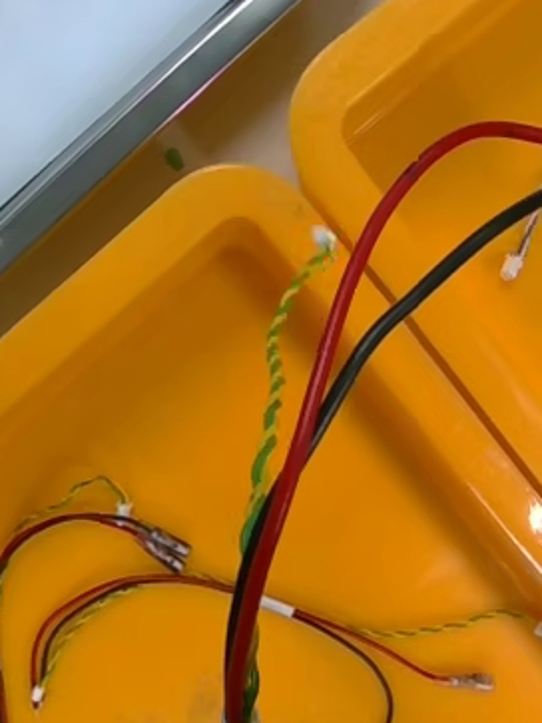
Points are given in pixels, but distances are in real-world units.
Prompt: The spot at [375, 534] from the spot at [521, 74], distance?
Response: Around 6.9 inches.

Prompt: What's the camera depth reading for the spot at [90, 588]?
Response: Around 11.7 inches.

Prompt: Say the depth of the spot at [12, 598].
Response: Around 11.7 inches.

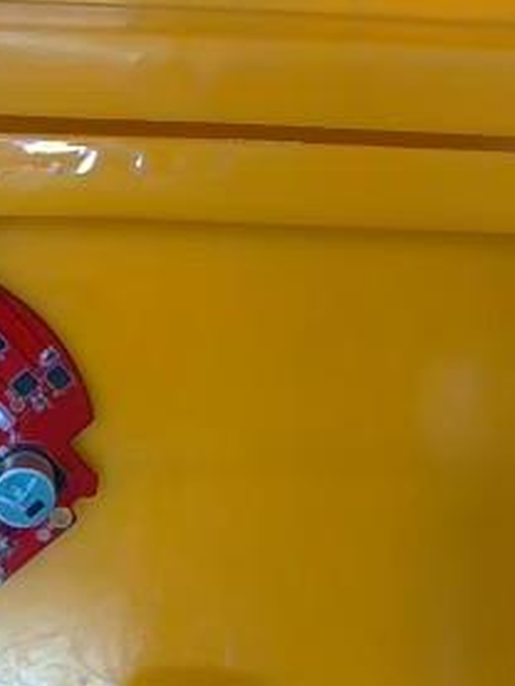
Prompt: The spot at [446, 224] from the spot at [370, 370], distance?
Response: Around 3.2 inches.

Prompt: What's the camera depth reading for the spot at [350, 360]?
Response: Around 10.3 inches.

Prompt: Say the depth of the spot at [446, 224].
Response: Around 7.3 inches.

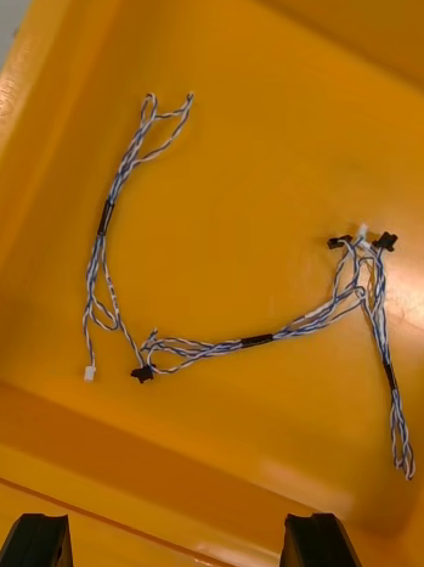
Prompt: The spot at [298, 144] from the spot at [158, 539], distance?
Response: Around 9.1 inches.

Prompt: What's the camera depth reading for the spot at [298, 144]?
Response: Around 11.5 inches.

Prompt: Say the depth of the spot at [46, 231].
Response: Around 10.7 inches.

